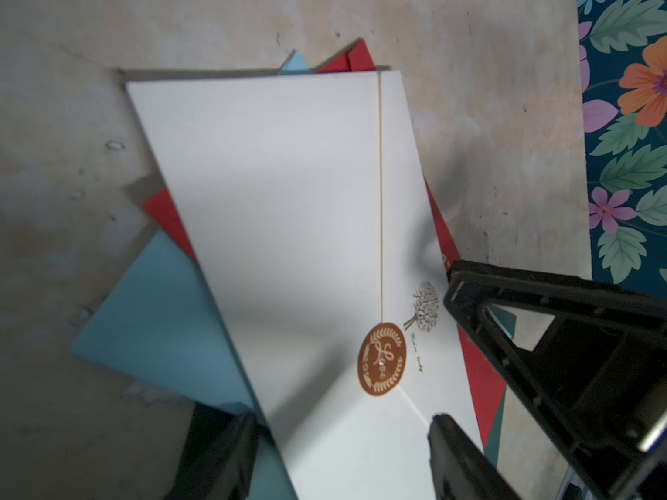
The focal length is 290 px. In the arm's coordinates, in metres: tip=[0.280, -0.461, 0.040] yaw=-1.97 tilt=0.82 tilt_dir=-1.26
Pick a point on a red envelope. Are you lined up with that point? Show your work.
Red envelope: at (356, 57)
Spot straight below the gripper: (316, 407)
Gap right in the picture ≈ 0.017 m
Gap up in the picture ≈ 0.131 m
Picture right, in the arm's axes = (cos(yaw), sin(yaw)) = (cos(-1.97), sin(-1.97)) = (-0.389, -0.921)
Picture up, in the arm's axes = (-sin(yaw), cos(yaw)) = (0.921, -0.389)
Move = gap right × picture right + gap up × picture up = 0.017 × (-0.389, -0.921) + 0.131 × (0.921, -0.389) = (0.114, -0.067) m
New position = tip + move = (0.280, -0.461) + (0.114, -0.067) = (0.394, -0.528) m
Distance to move = √(0.114² + (-0.067)²) = 0.132 m
Lined up (within 0.02 m)? 0.132 ≥ 0.02, so no
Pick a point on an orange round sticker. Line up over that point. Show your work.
Orange round sticker: at (382, 353)
Spot straight below the gripper: (316, 407)
Gap right in the picture ≈ 0.034 m
Gap up in the picture ≈ 0.013 m
Picture right, in the arm's axes = (cos(yaw), sin(yaw)) = (cos(-1.97), sin(-1.97)) = (-0.389, -0.921)
Picture up, in the arm's axes = (-sin(yaw), cos(yaw)) = (0.921, -0.389)
Move = gap right × picture right + gap up × picture up = 0.034 × (-0.389, -0.921) + 0.013 × (0.921, -0.389) = (-0.001, -0.036) m
New position = tip + move = (0.280, -0.461) + (-0.001, -0.036) = (0.279, -0.497) m
Distance to move = √((-0.001)² + (-0.036)²) = 0.036 m
Lined up before moving (within 0.02 m)? 0.036 ≥ 0.02, so no
